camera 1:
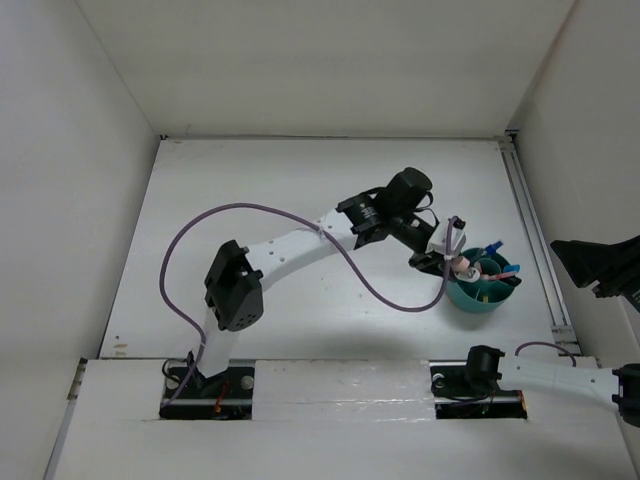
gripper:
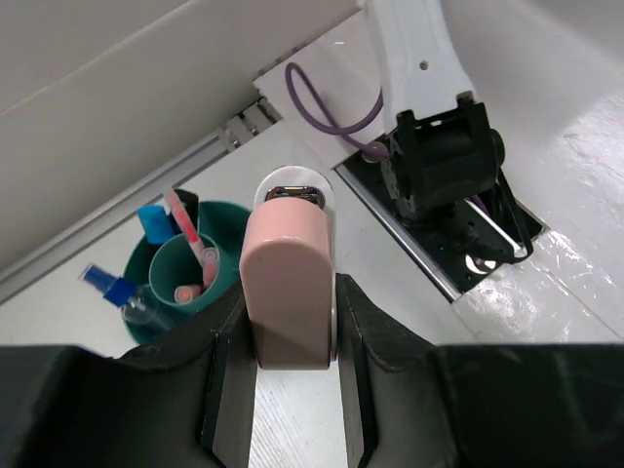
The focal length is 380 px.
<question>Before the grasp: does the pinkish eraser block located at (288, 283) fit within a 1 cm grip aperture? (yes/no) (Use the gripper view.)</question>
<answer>No.</answer>
